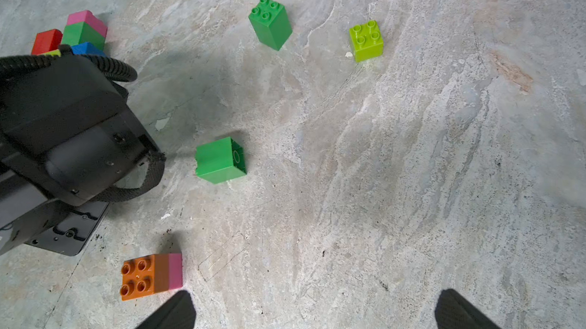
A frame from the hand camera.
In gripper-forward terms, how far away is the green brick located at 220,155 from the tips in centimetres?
16.8
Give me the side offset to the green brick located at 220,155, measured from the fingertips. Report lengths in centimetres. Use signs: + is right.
-9.3
